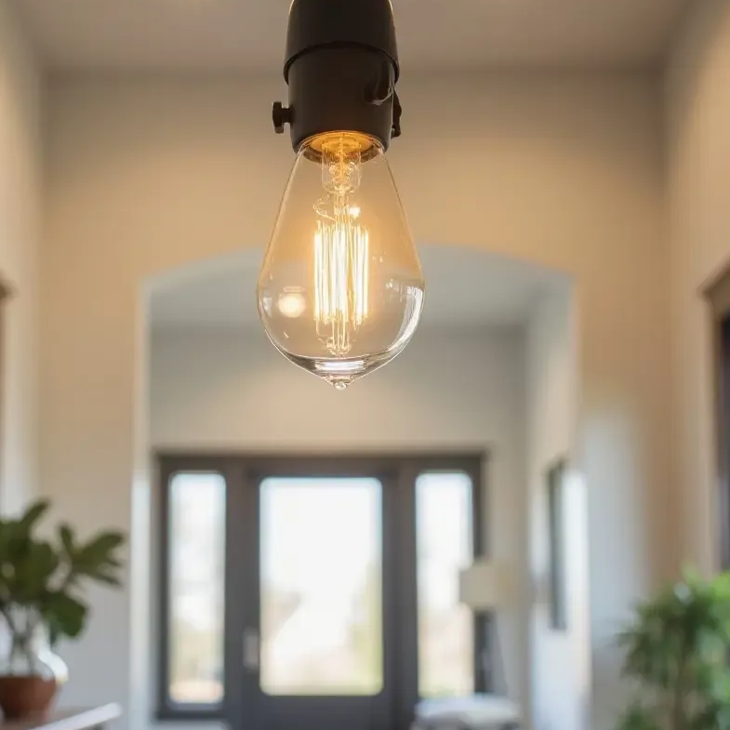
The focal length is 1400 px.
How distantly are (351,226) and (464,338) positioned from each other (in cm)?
783

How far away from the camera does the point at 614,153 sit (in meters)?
5.69

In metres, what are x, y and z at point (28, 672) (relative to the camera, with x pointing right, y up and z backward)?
(-0.87, -0.79, -3.58)

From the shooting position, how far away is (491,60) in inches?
222

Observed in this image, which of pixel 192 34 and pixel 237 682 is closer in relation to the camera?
pixel 192 34

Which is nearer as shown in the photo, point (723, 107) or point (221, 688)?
point (723, 107)

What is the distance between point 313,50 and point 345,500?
7831 mm

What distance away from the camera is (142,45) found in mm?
5409

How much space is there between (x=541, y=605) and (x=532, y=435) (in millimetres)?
1064

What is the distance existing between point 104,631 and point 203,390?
3.72 m

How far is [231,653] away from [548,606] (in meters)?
2.15

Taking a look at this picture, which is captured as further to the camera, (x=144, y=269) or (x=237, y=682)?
(x=237, y=682)

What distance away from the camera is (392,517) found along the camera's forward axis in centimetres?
903

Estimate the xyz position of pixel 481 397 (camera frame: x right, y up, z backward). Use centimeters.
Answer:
(75, -21, -901)

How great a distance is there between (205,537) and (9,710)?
542cm

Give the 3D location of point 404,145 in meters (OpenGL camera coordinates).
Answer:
(0.16, 0.89, -5.68)

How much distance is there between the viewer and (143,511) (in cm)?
567

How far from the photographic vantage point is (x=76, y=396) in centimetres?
551

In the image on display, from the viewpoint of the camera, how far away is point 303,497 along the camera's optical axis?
9.06 metres

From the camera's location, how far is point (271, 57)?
5.53m

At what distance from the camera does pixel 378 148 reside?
132 cm
